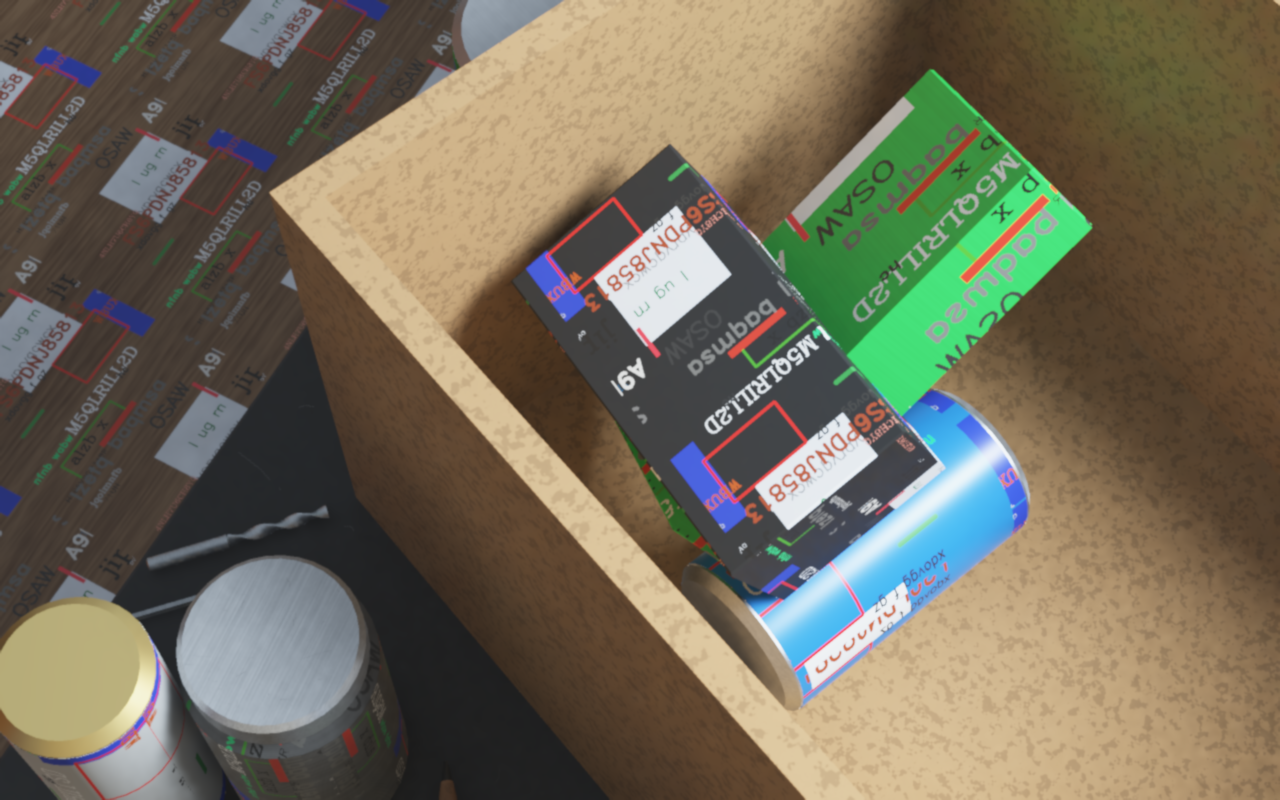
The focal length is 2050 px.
1. So how far away from us is the jar at (291,684) in this picture?
[A] 1.347 metres
[B] 0.651 metres
[B]
2. Compute the depth of the can at (876,563) in camera coordinates.
[A] 1.557 metres
[B] 0.732 metres
[C] 1.068 metres
[B]
3. In this photo, does the box at (724,377) lie less than 0.3 metres from the point the shot was taken from?
[A] No
[B] Yes
[A]
4. Farther one, the point at (552,361) or the point at (842,542)?
[A] the point at (552,361)
[B] the point at (842,542)
[A]
5. Which of the point at (510,214) and the point at (86,507) is the camera farther from?
[A] the point at (86,507)
[B] the point at (510,214)
[A]
6. i need the depth for the point at (662,313)
[A] 0.377 metres
[B] 0.691 metres
[B]
